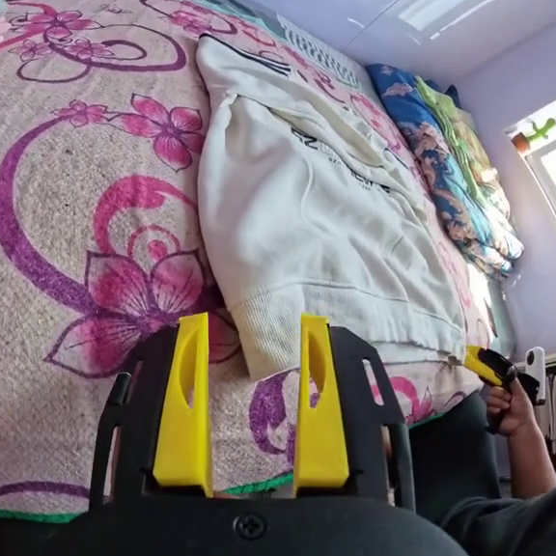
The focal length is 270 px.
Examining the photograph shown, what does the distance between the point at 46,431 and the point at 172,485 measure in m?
0.127

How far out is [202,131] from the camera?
0.301 m

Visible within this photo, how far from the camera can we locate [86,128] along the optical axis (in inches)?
7.68

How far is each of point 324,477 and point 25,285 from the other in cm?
19.4

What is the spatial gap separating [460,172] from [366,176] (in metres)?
0.687

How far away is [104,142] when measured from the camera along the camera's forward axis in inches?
7.94

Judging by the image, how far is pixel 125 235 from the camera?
0.602ft

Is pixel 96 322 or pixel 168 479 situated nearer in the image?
pixel 168 479

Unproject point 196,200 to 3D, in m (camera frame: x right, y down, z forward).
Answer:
(-0.075, -0.075, 0.245)

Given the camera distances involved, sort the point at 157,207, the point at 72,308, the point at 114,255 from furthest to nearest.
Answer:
the point at 157,207, the point at 114,255, the point at 72,308

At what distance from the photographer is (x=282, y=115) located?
0.406 metres

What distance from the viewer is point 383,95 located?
3.672 feet

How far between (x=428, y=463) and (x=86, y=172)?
65.9 cm

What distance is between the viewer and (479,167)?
0.951 m

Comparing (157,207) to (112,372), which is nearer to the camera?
(112,372)

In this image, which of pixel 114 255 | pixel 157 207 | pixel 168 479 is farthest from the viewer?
pixel 157 207

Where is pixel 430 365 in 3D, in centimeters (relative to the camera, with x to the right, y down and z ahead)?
(27.5, 14.7, 42.7)

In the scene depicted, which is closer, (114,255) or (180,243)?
(114,255)

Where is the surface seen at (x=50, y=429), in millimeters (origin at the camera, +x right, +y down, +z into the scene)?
(-135, 85, 107)

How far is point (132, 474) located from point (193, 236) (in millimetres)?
195

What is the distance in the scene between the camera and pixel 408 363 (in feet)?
1.234

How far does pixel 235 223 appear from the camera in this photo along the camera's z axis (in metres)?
0.233

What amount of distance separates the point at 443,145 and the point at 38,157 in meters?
1.227
